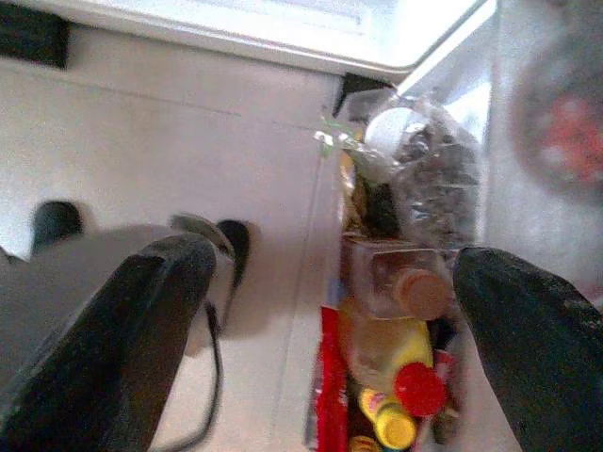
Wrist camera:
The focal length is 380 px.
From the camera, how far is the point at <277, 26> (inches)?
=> It's roughly 21.5 in from the lens.
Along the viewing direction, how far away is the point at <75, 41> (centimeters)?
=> 58.5 cm or so.
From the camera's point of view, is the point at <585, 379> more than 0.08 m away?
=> no
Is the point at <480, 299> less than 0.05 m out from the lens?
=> no
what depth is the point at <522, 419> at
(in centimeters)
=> Around 7.4 cm.
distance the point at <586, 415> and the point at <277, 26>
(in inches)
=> I'd say 22.9 in.
